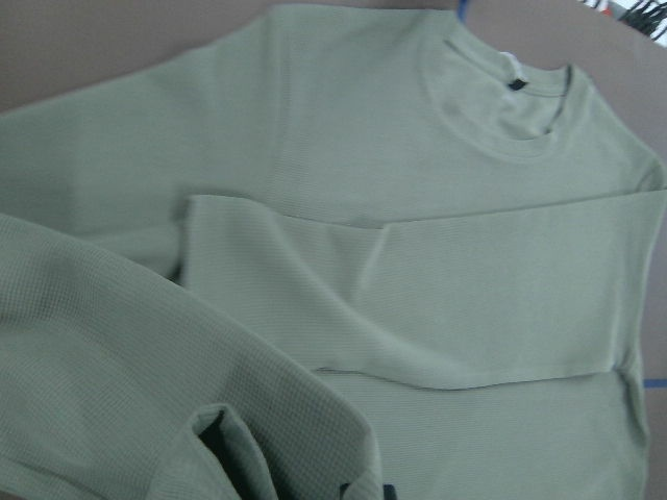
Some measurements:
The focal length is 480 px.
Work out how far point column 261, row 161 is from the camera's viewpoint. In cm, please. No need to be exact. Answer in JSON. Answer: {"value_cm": 34}
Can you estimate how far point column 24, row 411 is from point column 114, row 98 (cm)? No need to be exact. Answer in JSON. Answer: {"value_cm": 19}
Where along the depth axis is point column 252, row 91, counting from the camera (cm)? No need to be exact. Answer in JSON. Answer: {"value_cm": 34}
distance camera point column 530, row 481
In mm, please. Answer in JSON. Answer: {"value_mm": 435}
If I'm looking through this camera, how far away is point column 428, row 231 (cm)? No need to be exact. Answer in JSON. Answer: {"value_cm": 40}
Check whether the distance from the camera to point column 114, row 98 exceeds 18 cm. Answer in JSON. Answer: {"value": true}
